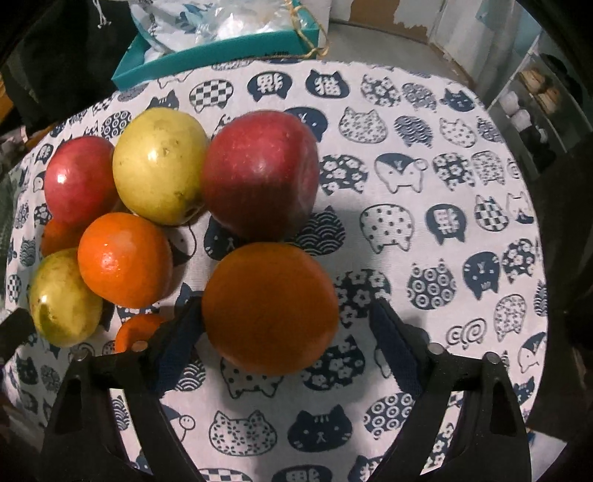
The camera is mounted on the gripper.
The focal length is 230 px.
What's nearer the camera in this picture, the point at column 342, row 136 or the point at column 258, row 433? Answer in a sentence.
For the point at column 342, row 136 versus the point at column 258, row 433, closer to the camera is the point at column 258, row 433.
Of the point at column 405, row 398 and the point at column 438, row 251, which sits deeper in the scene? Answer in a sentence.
Of the two, the point at column 405, row 398 and the point at column 438, row 251, the farther is the point at column 438, row 251.
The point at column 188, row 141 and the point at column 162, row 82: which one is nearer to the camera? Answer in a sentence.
Of the point at column 188, row 141 and the point at column 162, row 82, nearest the camera position is the point at column 188, row 141.
